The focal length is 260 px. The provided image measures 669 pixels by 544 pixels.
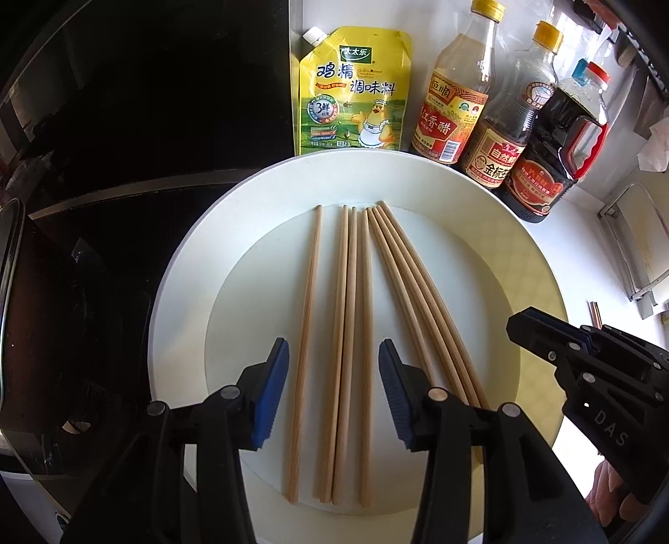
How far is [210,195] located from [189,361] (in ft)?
0.644

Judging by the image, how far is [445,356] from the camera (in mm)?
173

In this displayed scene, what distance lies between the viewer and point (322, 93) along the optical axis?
0.230 metres

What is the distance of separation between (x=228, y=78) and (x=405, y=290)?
246 mm

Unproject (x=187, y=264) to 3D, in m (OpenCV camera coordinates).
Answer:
(-0.094, -0.010, 0.146)

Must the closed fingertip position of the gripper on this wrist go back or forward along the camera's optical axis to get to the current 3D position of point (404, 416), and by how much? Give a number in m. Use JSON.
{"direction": "back", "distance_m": 0.056}

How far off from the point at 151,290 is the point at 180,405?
139 millimetres

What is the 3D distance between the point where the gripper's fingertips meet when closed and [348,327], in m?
0.050

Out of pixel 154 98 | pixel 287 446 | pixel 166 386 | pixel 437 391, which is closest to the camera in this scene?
pixel 437 391

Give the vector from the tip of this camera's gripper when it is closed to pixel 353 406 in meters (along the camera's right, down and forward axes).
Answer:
(0.014, 0.051, 0.028)

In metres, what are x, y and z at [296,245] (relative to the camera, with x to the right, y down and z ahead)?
(-0.031, -0.029, 0.209)

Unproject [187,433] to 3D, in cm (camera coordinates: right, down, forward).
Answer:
(-4.8, 5.0, 6.2)

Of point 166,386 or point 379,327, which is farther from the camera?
point 379,327

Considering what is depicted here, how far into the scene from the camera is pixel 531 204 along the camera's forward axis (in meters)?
0.256

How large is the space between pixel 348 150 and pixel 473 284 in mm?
157

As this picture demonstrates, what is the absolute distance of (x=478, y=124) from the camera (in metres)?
0.223

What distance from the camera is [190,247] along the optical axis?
14.5 centimetres

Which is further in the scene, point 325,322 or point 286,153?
point 286,153

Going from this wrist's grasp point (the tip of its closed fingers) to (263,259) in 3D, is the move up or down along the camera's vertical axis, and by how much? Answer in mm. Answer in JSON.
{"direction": "up", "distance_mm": 52}

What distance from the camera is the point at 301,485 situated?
0.131 metres

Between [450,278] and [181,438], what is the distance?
215 millimetres

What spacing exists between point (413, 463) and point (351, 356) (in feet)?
0.307

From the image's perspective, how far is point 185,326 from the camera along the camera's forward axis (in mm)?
146

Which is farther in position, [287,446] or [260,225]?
[260,225]

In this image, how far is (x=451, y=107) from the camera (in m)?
0.194

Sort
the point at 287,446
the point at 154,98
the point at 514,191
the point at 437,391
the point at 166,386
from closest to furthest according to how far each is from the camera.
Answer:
the point at 437,391 → the point at 166,386 → the point at 287,446 → the point at 154,98 → the point at 514,191

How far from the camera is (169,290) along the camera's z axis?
0.432ft
